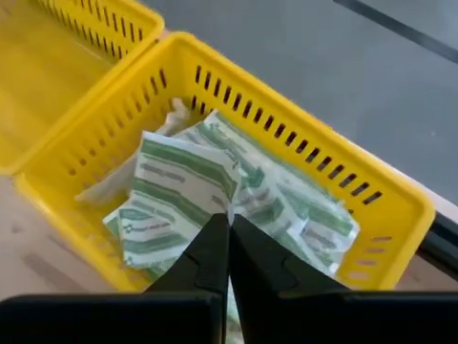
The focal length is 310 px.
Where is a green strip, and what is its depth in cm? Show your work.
Pixel: (207, 167)
Opposite edges: (146, 139), (236, 187)
Size in pixels = √((236 − 146)² + (187 − 139)²) = 102 px
Physical size ≈ 5.1 cm
Distance = focal length × physical size ÷ size in pixels = 310 × 5.1 ÷ 102 = 15.5 cm
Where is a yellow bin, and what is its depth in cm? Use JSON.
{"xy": [3, 63], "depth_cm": 22.2}
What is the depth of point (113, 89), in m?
0.152
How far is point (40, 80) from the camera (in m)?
0.219
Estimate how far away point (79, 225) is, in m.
0.137
